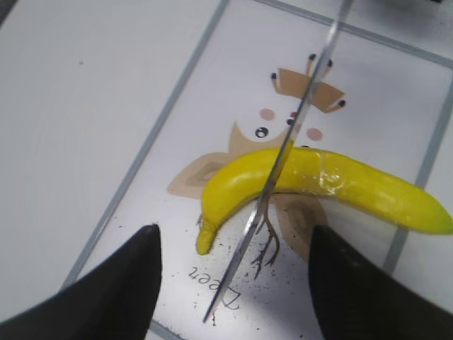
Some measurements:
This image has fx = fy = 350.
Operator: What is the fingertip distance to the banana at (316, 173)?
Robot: approximately 14.6 cm
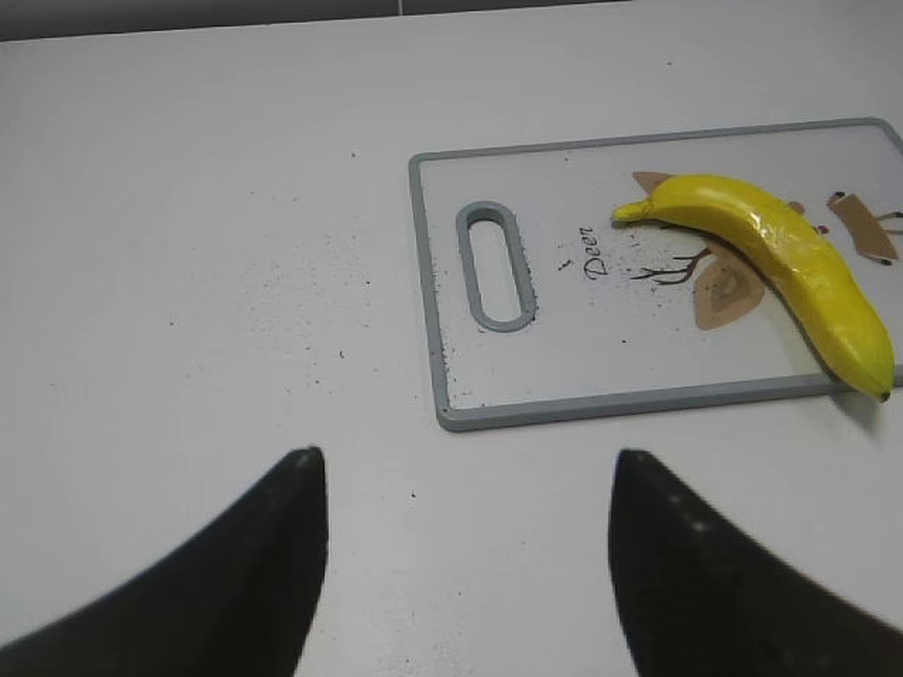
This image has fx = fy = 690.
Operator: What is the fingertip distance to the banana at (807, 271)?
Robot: approximately 34.0 cm
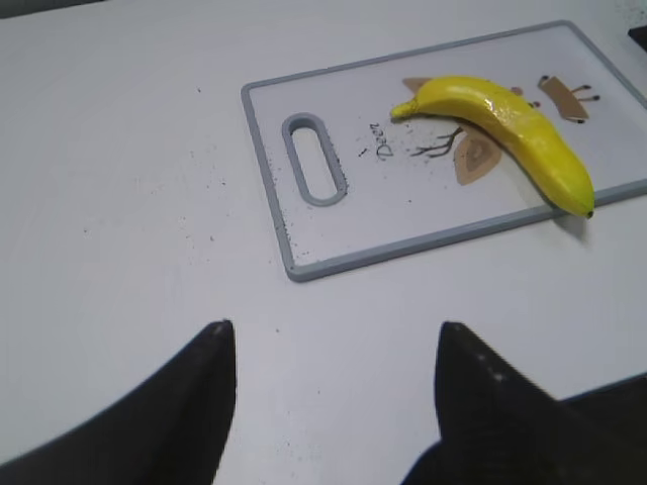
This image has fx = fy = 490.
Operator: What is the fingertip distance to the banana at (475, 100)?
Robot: approximately 36.2 cm
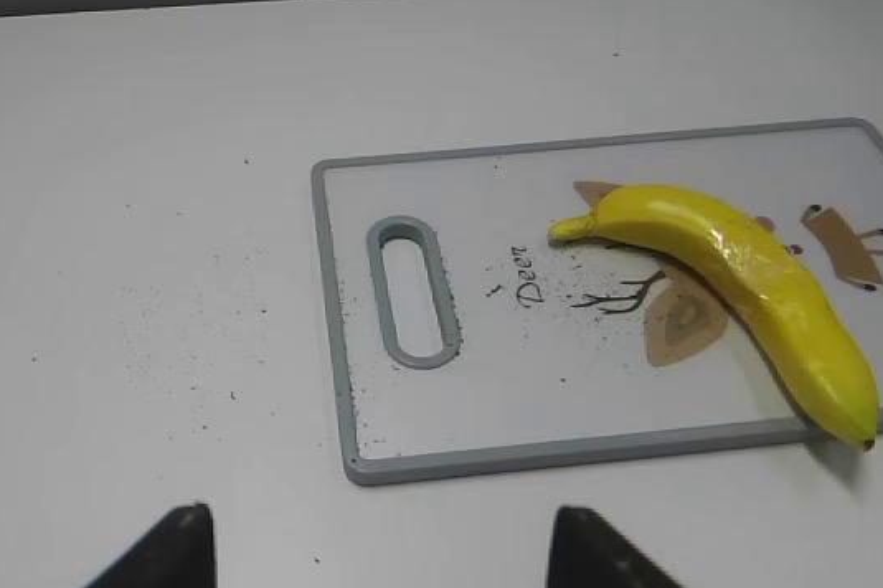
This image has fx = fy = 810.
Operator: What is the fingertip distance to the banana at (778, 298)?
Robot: approximately 34.0 cm
